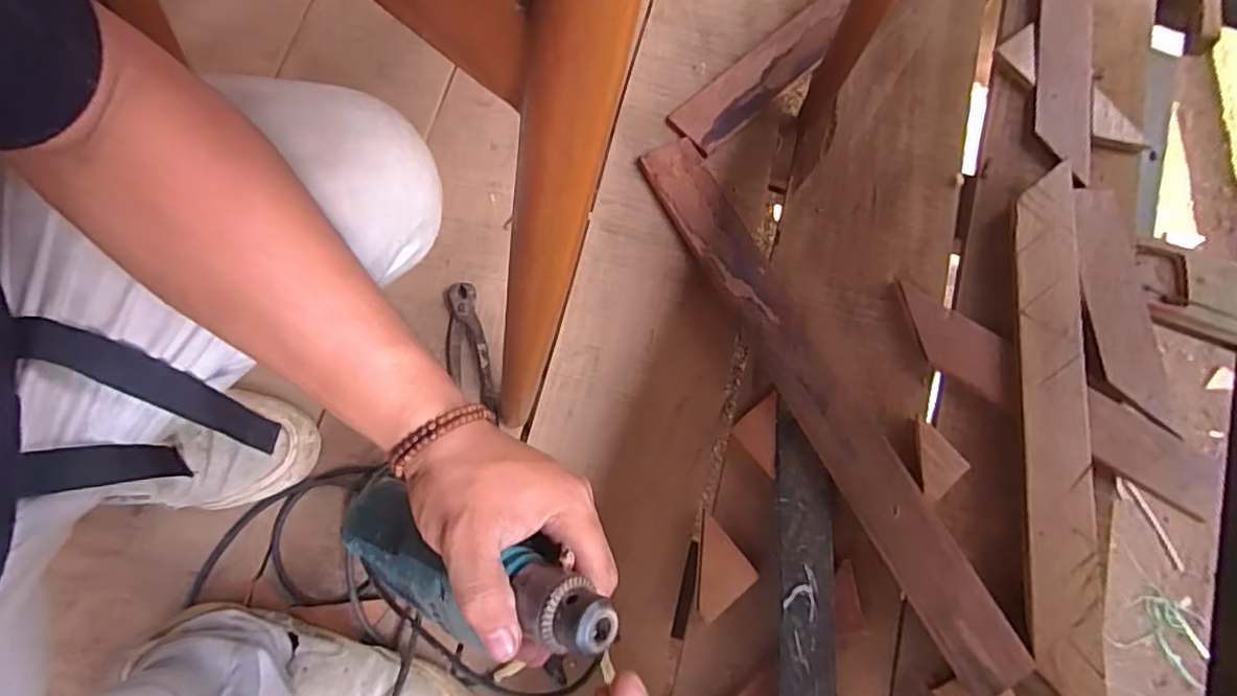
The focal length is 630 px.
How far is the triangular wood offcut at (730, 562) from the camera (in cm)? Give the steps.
Edge pixels: (708, 513), (708, 622)
True size ≈ 10.2 cm
Size in the image = 622 - 513 = 109 px
Depth = focal length * true size / size in the image = 630 * 10.2 / 109 = 59.0 cm
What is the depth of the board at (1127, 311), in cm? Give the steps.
Edge pixels: (1086, 188), (1147, 417)
True size ≈ 25.3 cm
Size in the image = sqrt((1147 - 1086)^2 + (417 - 188)^2) = 237 px
Depth = focal length * true size / size in the image = 630 * 25.3 / 237 = 67.3 cm
